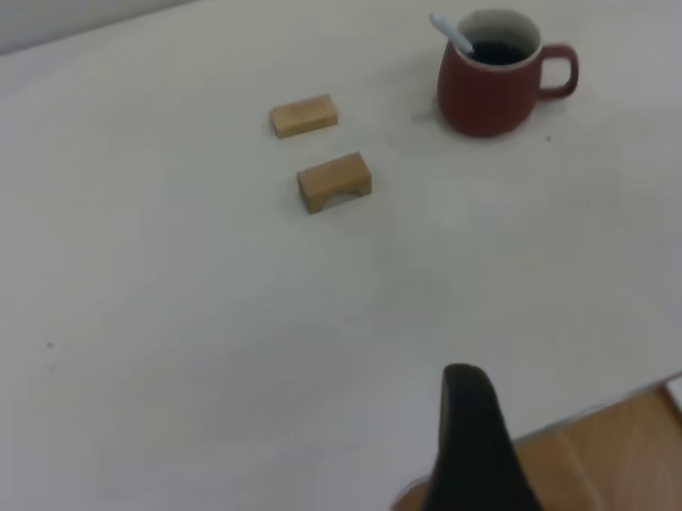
What's the distance between the wooden floor at <607, 459> and point <52, 30> (cm)? Roughly is fine.
119 centimeters
Point <52, 30> is how far from the camera (cm)? Roughly is fine.
72 centimeters
Measure the straight-line distance from point <341, 246> to the cup at <487, 88>. Use cm. Roughly is fine.
18 centimeters
Tell me how far into the scene the wooden floor at <607, 459> sits, measured from the camera. Use cm. Roughly is fine.
128 centimeters
Taking 79 centimeters as the threshold, is point <79, 468> beyond it from the camera?
Nope
Guess how far the cup at <487, 88> is from the lens. Use cm. Roughly is fine.
56 centimeters
How distant is point <278, 312> from point <392, 256> (cm)? Roughly is fine.
11 centimeters
Does the camera see point <392, 256> at a greater distance than point <228, 457>?
Yep
